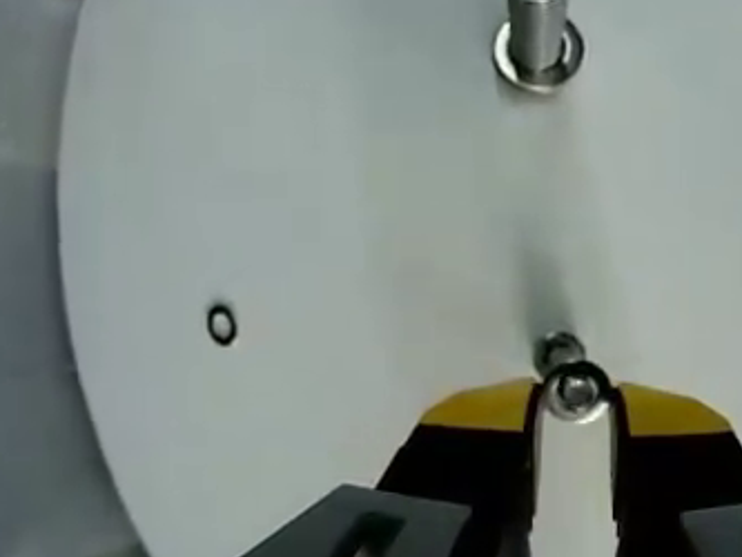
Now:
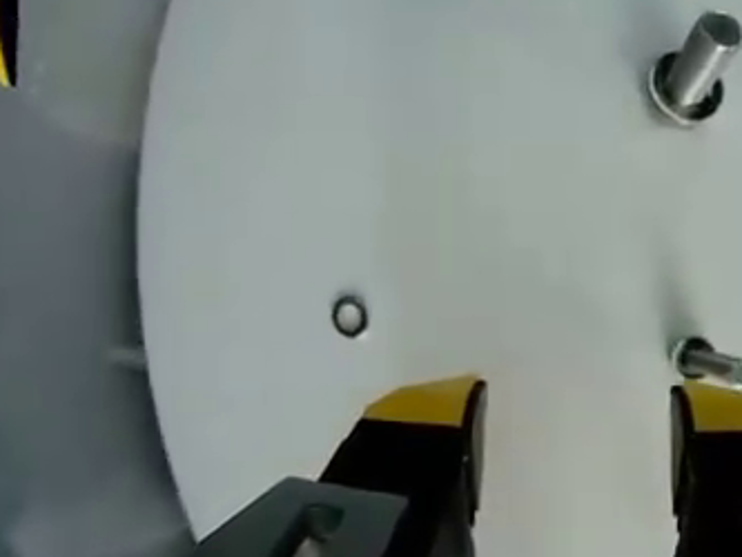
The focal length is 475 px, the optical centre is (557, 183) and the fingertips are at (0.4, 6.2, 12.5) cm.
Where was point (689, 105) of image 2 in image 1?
[544, 70]
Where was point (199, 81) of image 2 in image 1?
[99, 105]
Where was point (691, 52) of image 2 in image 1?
[517, 10]
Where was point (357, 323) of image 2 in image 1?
[228, 331]
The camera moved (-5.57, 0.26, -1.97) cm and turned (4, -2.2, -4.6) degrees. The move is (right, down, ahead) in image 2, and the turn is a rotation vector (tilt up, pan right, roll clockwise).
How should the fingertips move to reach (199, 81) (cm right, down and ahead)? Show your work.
Match in image 1: (99, 105)
Lens distortion: too large to triangulate
Depth by eye: about 21.7 cm
Right of the camera: about -21.2 cm
Down from the camera: about -6.1 cm
Offset = (right, down, depth) - fingertips = (-21.2, -6.1, 21.7) - (0.4, 6.2, 12.5) = (-21.6, -12.3, 9.2) cm
Between the fingers? no
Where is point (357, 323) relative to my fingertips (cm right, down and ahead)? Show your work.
Match in image 1: (228, 331)
Lens distortion: too large to triangulate
Depth by eye: about 19.0 cm
Right of the camera: about -8.8 cm
Down from the camera: about 6.2 cm
Offset = (right, down, depth) - fingertips = (-8.8, 6.2, 19.0) - (0.4, 6.2, 12.5) = (-9.2, 0.0, 6.5) cm
Between the fingers? no
